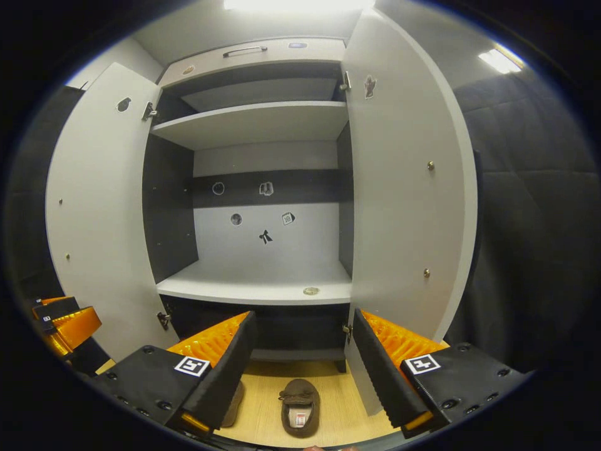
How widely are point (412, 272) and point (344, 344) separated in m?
0.378

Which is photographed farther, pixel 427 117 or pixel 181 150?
pixel 181 150

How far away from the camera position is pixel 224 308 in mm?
594

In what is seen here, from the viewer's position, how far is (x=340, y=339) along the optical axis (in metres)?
0.441

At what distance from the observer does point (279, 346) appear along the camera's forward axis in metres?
0.429

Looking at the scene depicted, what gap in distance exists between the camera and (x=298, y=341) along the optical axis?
0.448m

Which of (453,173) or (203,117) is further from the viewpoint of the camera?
(203,117)

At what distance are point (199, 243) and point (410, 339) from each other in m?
0.698

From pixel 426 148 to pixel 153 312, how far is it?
57.5cm

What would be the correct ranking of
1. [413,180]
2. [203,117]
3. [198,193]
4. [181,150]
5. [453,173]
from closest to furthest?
[453,173], [413,180], [203,117], [181,150], [198,193]

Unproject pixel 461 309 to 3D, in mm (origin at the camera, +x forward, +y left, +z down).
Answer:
(639, -767, 449)

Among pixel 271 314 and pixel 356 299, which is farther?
pixel 271 314

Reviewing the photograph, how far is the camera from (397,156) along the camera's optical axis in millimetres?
178

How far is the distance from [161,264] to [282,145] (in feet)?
1.781

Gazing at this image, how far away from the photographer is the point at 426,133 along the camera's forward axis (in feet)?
0.396

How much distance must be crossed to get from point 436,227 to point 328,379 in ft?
1.801

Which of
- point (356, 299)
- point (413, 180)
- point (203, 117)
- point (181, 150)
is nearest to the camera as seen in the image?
point (413, 180)

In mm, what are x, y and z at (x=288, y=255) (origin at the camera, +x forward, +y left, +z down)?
(648, 38, 113)

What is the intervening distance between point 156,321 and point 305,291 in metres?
0.372

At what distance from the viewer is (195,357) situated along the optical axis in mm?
72

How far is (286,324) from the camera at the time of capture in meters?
0.529

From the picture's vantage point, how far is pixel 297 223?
0.636 m

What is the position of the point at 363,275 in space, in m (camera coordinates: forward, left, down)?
(0.303, -0.102, 0.092)
